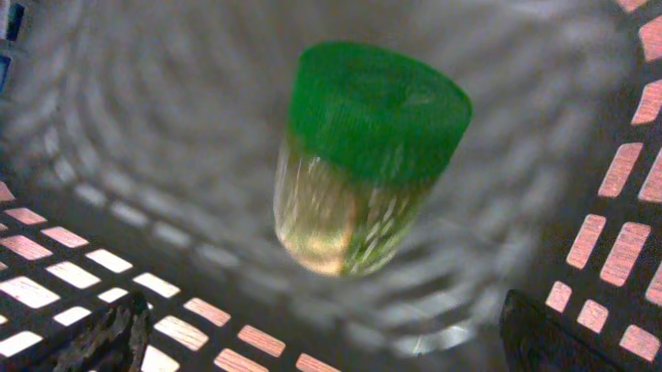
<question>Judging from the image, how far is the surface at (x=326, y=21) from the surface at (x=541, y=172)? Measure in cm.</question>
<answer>roughly 14.8 centimeters</answer>
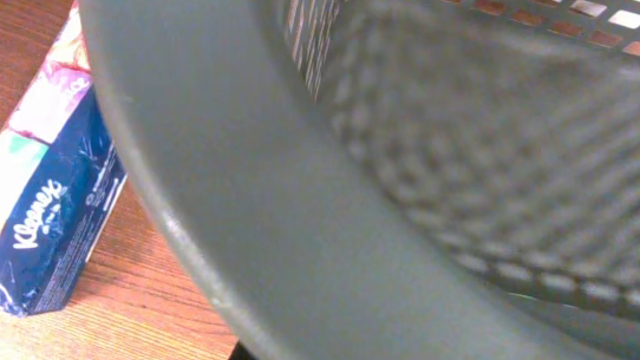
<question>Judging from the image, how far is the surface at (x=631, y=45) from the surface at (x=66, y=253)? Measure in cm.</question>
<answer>roughly 49.3 centimeters</answer>
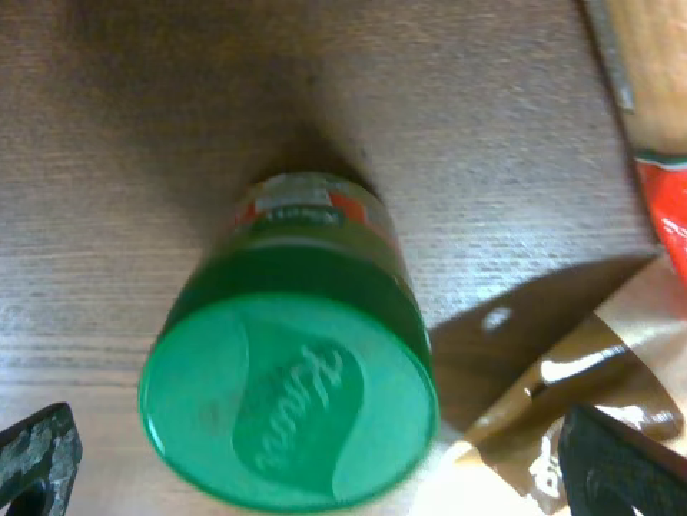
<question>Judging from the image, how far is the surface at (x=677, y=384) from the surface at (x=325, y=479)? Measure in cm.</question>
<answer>roughly 13.0 centimeters</answer>
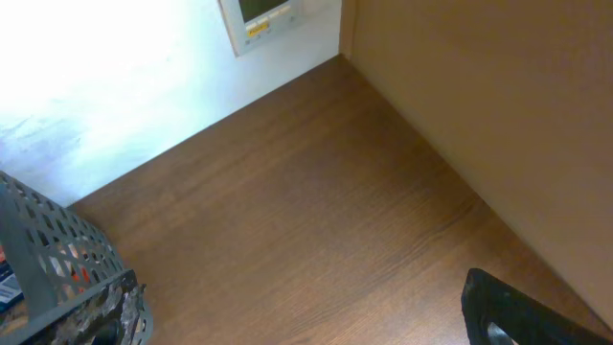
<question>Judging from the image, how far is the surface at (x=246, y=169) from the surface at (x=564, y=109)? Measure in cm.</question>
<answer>roughly 46.9 centimeters</answer>
